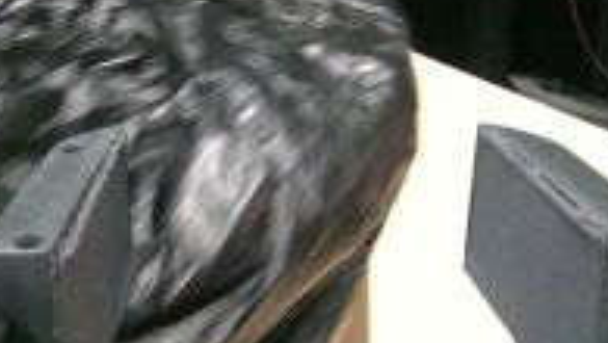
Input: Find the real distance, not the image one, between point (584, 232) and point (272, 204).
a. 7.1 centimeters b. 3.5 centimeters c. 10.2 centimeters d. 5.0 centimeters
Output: a. 7.1 centimeters
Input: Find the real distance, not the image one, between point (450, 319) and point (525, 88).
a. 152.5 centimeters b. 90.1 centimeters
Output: a. 152.5 centimeters
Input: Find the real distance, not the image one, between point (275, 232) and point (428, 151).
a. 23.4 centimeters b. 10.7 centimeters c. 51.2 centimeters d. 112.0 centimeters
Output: c. 51.2 centimeters
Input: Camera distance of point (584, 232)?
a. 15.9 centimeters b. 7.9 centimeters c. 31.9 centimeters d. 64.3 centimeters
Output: b. 7.9 centimeters
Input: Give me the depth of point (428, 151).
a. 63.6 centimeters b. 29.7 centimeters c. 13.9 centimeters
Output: a. 63.6 centimeters
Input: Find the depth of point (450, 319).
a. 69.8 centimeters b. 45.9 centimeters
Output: b. 45.9 centimeters
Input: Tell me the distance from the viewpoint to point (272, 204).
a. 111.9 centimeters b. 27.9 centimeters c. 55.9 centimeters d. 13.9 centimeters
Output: d. 13.9 centimeters
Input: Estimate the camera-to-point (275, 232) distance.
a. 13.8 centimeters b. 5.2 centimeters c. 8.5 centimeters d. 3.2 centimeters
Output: a. 13.8 centimeters
